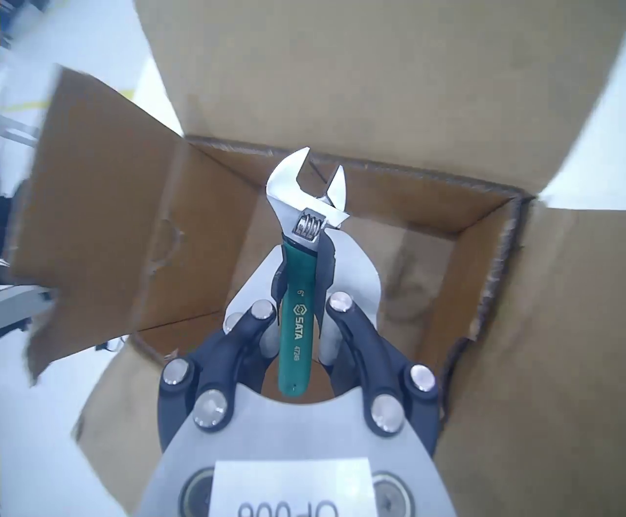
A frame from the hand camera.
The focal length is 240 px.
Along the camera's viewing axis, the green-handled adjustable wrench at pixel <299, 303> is 13.3 cm out.
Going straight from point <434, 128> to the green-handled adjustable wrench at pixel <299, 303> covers 13.3 cm.
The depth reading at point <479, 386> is 13.7 cm.
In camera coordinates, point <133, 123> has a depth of 18.4 cm.
